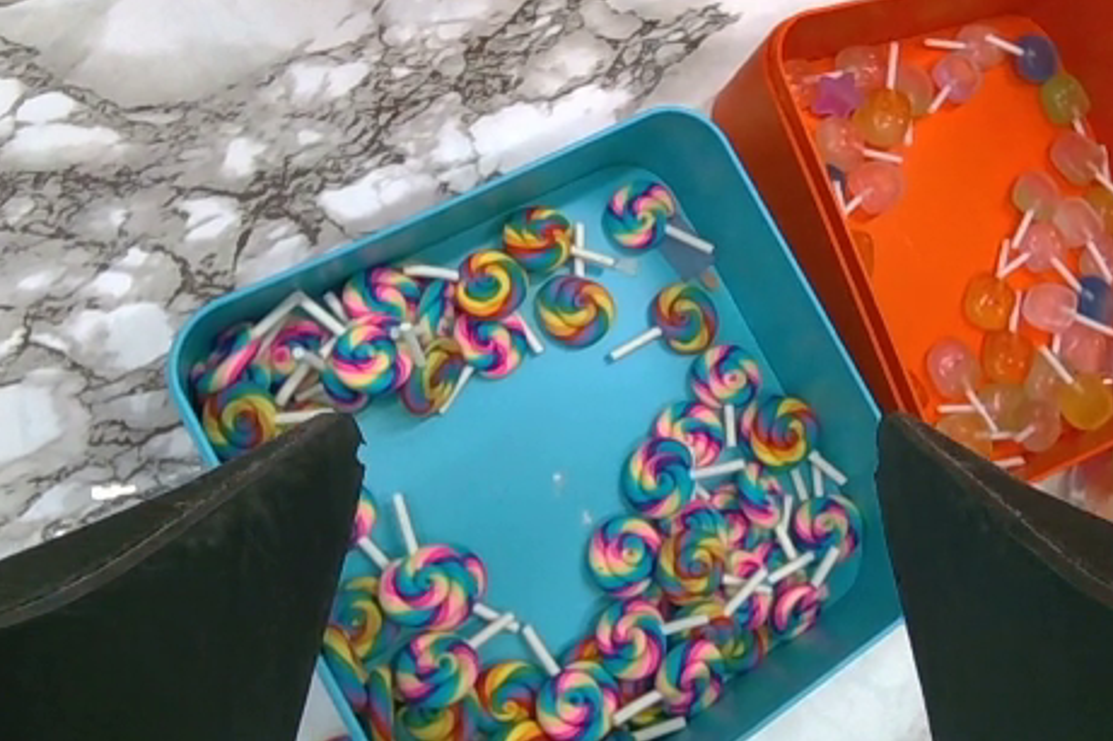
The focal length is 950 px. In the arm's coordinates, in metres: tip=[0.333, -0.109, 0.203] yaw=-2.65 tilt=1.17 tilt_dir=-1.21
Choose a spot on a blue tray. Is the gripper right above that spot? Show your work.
Blue tray: pixel (510, 476)
Going straight down, the gripper lands at: (476, 516)
Gap right in the picture ≈ 0.011 m
Gap up in the picture ≈ 0.014 m
Picture right, in the arm's axes = (cos(yaw), sin(yaw)) = (cos(-2.65), sin(-2.65)) = (-0.882, -0.472)
Picture up, in the arm's axes = (-sin(yaw), cos(yaw)) = (0.472, -0.882)
Move = gap right × picture right + gap up × picture up = 0.011 × (-0.882, -0.472) + 0.014 × (0.472, -0.882) = (-0.003, -0.018) m
New position = tip + move = (0.333, -0.109) + (-0.003, -0.018) = (0.330, -0.127) m
Distance to move = √((-0.003)² + (-0.018)²) = 0.018 m
Lined up (within 0.02 m)? 0.018 < 0.02, so yes
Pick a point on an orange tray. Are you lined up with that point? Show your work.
Orange tray: pixel (1090, 3)
Going straight down, the gripper lands at: (476, 516)
Gap right in the picture ≈ 0.249 m
Gap up in the picture ≈ 0.221 m
Picture right, in the arm's axes = (cos(yaw), sin(yaw)) = (cos(-2.65), sin(-2.65)) = (-0.882, -0.472)
Picture up, in the arm's axes = (-sin(yaw), cos(yaw)) = (0.472, -0.882)
Move = gap right × picture right + gap up × picture up = 0.249 × (-0.882, -0.472) + 0.221 × (0.472, -0.882) = (-0.115, -0.312) m
New position = tip + move = (0.333, -0.109) + (-0.115, -0.312) = (0.218, -0.421) m
Distance to move = √((-0.115)² + (-0.312)²) = 0.333 m
Lined up (within 0.02 m)? 0.333 ≥ 0.02, so no
